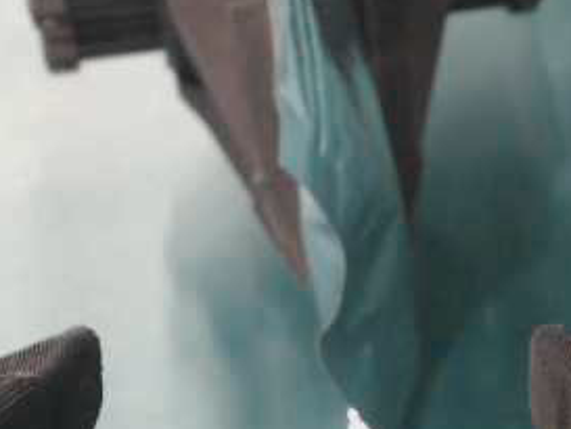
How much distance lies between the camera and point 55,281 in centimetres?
42.9

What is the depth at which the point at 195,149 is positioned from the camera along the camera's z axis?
0.452 m

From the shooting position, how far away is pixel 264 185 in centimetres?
36.4

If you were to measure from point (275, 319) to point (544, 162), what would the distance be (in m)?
0.098

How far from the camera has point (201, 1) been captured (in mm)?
362

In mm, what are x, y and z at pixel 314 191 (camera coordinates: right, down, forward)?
(5, -4, 243)

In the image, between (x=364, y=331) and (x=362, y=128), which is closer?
(x=362, y=128)

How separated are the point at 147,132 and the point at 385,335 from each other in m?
0.151

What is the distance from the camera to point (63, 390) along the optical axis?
0.145 m

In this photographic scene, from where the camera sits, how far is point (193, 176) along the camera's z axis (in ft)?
1.459

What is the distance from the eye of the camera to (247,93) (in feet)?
1.181

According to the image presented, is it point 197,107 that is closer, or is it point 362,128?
point 362,128

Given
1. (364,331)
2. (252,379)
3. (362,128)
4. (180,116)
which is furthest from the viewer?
(180,116)

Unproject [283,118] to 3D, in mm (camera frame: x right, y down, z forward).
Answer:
(0, -17, 240)

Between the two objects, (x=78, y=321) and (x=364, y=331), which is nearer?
(x=364, y=331)

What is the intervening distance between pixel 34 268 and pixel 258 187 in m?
0.101

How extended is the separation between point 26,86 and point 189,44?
0.139 m

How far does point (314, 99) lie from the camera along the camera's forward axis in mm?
240

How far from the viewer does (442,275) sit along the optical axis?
404 millimetres

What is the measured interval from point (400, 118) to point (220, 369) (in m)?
0.093

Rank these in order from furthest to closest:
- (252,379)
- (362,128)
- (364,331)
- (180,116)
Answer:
1. (180,116)
2. (252,379)
3. (364,331)
4. (362,128)

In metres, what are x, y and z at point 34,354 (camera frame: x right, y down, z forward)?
(-0.026, 0.015, 0.141)

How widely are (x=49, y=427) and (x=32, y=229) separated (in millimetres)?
308
